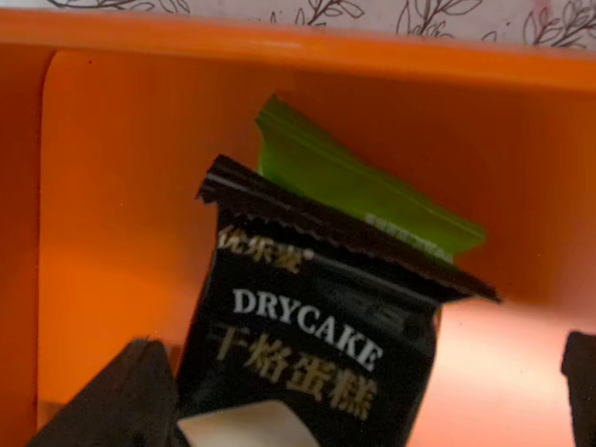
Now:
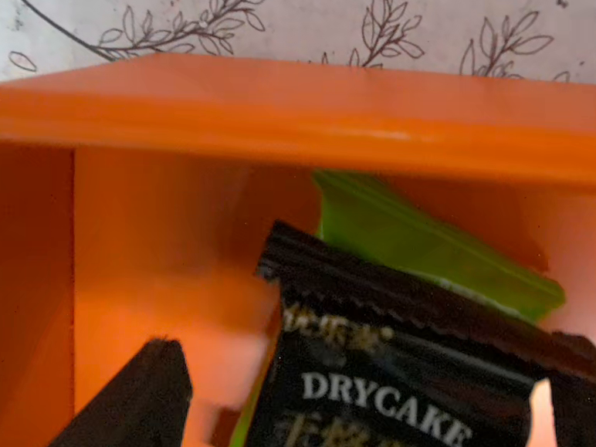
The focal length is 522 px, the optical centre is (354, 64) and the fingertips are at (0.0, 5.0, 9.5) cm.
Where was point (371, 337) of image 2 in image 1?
[294, 257]
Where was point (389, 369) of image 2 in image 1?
[310, 288]
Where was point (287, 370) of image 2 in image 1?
[220, 286]
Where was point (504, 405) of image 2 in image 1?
[411, 325]
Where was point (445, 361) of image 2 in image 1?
[360, 283]
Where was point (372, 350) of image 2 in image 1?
[295, 270]
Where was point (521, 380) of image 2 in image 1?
[427, 302]
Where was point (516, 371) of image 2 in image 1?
[422, 293]
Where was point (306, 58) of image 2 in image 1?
[255, 16]
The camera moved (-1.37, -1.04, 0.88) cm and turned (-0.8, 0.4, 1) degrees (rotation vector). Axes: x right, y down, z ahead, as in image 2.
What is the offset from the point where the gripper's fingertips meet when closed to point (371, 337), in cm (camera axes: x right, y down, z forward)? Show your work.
Same point in image 1: (294, 257)
Lens distortion: small
With the camera's turn undone = (294, 257) rotated by (0.8, -0.4, -1) degrees = (294, 250)
Parallax in y = 250 − 337 = -87 px
Pixels from centre = 250 − 64 = 186 px
Depth = (focal length × move down − pixels from centre × move ahead) / parallax = (522 × (-1.04) − 186 × 0.88) / (-87) = (-542.88 − 163.68) / (-87) = -706.56 / (-87) = 8.1 cm
Right of the camera ≈ 0.3 cm
Down from the camera ≈ 4.0 cm
From the fingertips = (right, down, depth) − fingertips = (0.3, 4.0, 8.1) − (0.0, 5.0, 9.5) = (0.3, -1.0, -1.4) cm
Between the fingers? maybe
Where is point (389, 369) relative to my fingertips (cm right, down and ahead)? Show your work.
Same point in image 1: (310, 288)
Lens distortion: small
With the camera's turn undone = (310, 288) rotated by (0.8, -0.4, -1) degrees = (310, 280)
Parallax in y = 280 − 369 = -89 px
Pixels from centre = 280 − 64 = 216 px
Depth = (focal length × move down − pixels from centre × move ahead) / parallax = (522 × (-1.04) − 216 × 0.88) / (-89) = (-542.88 − 190.08) / (-89) = -732.96 / (-89) = 8.2 cm
Right of the camera ≈ 0.5 cm
Down from the camera ≈ 4.5 cm
From the fingertips = (right, down, depth) − fingertips = (0.5, 4.5, 8.2) − (0.0, 5.0, 9.5) = (0.5, -0.5, -1.3) cm
Between the fingers? maybe
